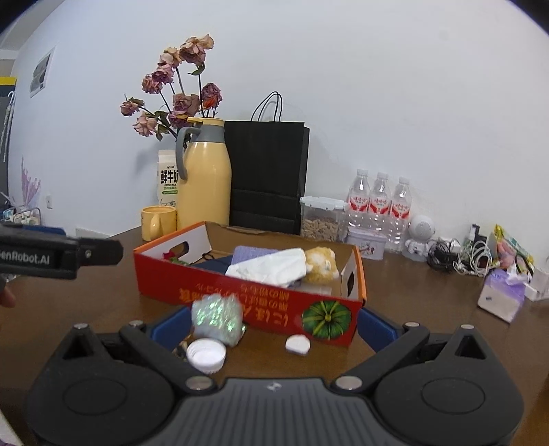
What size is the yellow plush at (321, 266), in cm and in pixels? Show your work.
Physical size ≈ 5.4 cm
Edges: (321, 284), (322, 246)
Size in the image = √((322 - 321)² + (284 - 246)²) = 38 px
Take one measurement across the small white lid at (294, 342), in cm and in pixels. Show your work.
Physical size ≈ 2.9 cm
Edges: (286, 340), (310, 347)
Size in the image = √((310 - 286)² + (347 - 340)²) = 25 px
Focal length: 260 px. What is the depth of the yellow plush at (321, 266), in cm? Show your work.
Depth = focal length × physical size / size in the image = 260 × 5.4 / 38 = 36.9 cm
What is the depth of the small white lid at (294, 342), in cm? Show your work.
Depth = focal length × physical size / size in the image = 260 × 2.9 / 25 = 30.2 cm
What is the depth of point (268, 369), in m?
0.25
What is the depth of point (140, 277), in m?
0.35
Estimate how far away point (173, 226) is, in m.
0.62
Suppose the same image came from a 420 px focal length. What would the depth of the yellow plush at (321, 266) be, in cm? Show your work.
Depth = focal length × physical size / size in the image = 420 × 5.4 / 38 = 59.7 cm
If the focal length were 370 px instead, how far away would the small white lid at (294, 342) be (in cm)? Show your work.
Depth = focal length × physical size / size in the image = 370 × 2.9 / 25 = 42.9 cm
